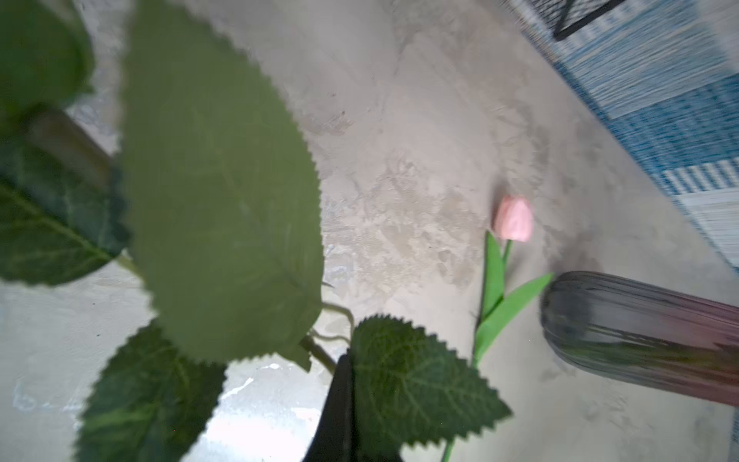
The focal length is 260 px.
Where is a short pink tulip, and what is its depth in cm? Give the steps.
Pixel: (514, 218)
Endpoints: (511, 239), (517, 196)
Size in the image = √((517 − 511)² + (239 − 196)²) = 43 px
Actual size ≈ 4.0 cm
Distance = focal length × actual size ÷ size in the image = 260 × 4.0 ÷ 43 = 24.2 cm
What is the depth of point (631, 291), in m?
0.246
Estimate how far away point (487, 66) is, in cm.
29.1
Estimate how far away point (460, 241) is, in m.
0.263
